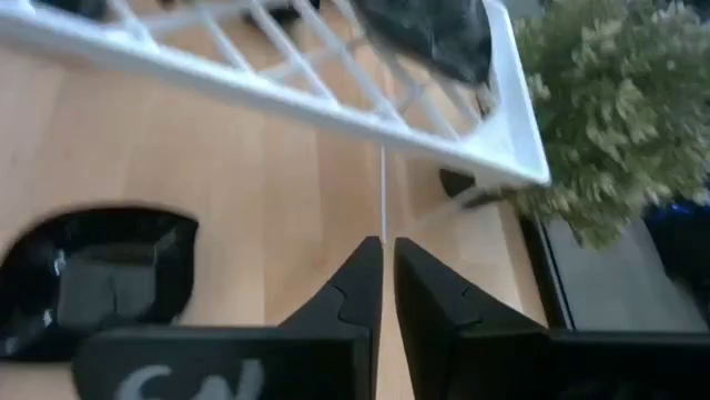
Guess how far the spot at x=506, y=319 is from the lens. -> 6.0 cm
Which of these two is further from the camera: the spot at x=337, y=292, the spot at x=548, y=60? -> the spot at x=548, y=60
What's the distance to the spot at x=636, y=130 from the camera position? -> 21.1 cm
How far away from the viewer does the spot at x=518, y=95 sit? -> 21.5 cm
How far into the scene is the spot at x=480, y=45, counting from the camera? -> 18.1 cm
Quick one: depth of the spot at x=348, y=126? -> 15.2 cm
